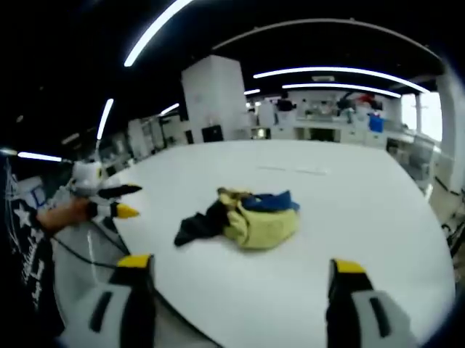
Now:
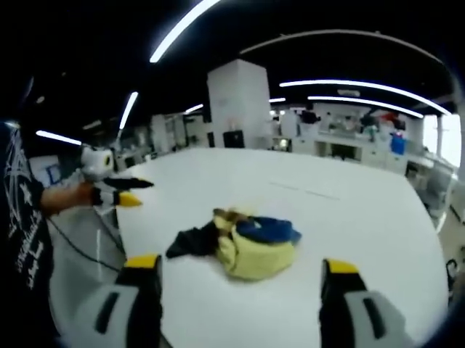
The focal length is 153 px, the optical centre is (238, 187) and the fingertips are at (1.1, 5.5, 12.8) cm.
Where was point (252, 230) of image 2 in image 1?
[256, 203]
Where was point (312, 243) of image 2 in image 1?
[309, 214]
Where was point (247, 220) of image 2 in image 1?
[249, 197]
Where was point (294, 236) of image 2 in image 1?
[294, 205]
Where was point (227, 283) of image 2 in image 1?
[241, 255]
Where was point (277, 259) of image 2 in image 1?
[283, 226]
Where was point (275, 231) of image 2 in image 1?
[277, 201]
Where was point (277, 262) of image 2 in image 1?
[284, 229]
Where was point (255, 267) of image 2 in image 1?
[266, 235]
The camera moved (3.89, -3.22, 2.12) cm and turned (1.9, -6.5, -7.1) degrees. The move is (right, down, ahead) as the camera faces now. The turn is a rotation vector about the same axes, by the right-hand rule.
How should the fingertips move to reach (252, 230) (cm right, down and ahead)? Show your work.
In image 1: (256, 203)
Lens distortion: small
Corrected for the turn = (256, 203) rotated by (-1.9, 6.5, 7.1) degrees = (271, 212)
Parallax in x = 271 - 252 = 19 px
Pixels from centre = 271 - 238 = 33 px
Depth = (focal length * move right - pixels from centre * move ahead) / parallax = (153 * 3.89 - 33 * 2.12) / 19 = (595.17 - 69.96) / 19 = 525.21 / 19 = 27.6 cm
Right of the camera ~ 2.5 cm
Down from the camera ~ 8.1 cm
Offset = (right, down, depth) - fingertips = (2.5, 8.1, 27.6) - (1.1, 5.5, 12.8) = (1.4, 2.6, 14.8) cm
If I closed now, would that point be between the fingertips? no
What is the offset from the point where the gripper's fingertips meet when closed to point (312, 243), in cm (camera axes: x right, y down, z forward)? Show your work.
In image 1: (309, 214)
Lens distortion: too large to triangulate
Depth by eye ~ 29.2 cm
Right of the camera ~ 16.2 cm
Down from the camera ~ 12.4 cm
Offset = (right, down, depth) - fingertips = (16.2, 12.4, 29.2) - (1.1, 5.5, 12.8) = (15.1, 6.9, 16.4) cm
If I closed now, would that point be between the fingertips? no
